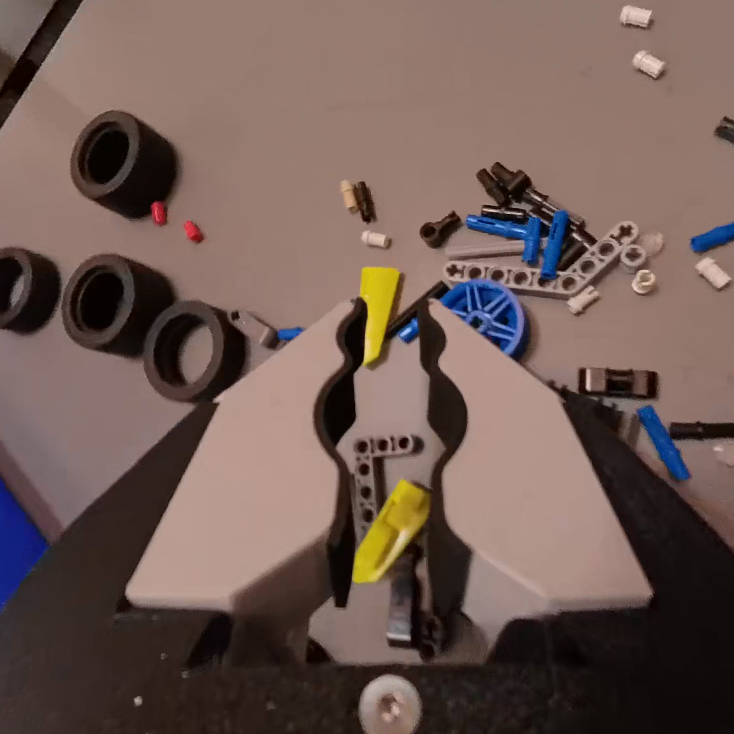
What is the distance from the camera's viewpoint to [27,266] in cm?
25.8

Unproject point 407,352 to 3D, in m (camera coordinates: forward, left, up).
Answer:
(0.193, -0.016, 0.006)

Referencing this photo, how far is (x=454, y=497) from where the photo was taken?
3.04 inches

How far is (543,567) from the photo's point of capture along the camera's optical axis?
6.7 centimetres

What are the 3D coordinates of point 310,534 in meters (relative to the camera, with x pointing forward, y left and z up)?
(0.073, 0.008, -0.023)

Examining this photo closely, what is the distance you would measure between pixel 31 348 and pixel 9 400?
29mm

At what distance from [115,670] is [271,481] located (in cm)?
3.0

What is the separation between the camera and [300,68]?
0.755 ft

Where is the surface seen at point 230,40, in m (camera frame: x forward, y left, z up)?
(0.248, 0.065, 0.159)

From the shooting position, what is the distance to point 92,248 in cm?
26.4

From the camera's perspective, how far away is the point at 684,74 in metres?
0.167

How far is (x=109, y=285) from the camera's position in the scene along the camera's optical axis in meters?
0.244

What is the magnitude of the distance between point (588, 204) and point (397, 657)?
0.565 ft

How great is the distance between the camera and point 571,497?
7.6cm

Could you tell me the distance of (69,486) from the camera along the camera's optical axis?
9.77 inches

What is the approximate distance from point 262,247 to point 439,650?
0.561 feet
